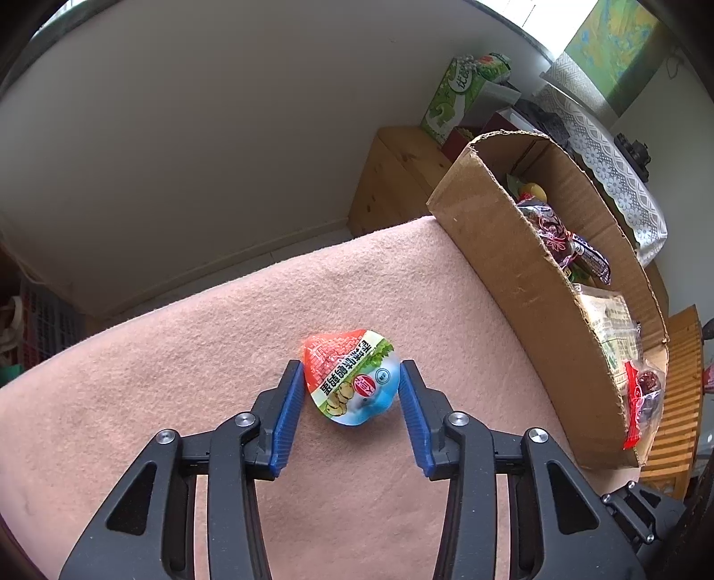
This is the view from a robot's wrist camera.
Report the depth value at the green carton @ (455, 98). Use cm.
51.9 cm
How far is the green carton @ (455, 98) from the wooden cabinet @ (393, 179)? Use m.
0.281 m
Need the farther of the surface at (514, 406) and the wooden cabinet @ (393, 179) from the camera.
The wooden cabinet @ (393, 179)
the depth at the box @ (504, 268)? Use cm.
14.1 cm
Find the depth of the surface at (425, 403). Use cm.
8.6 cm
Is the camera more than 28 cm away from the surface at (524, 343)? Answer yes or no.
No
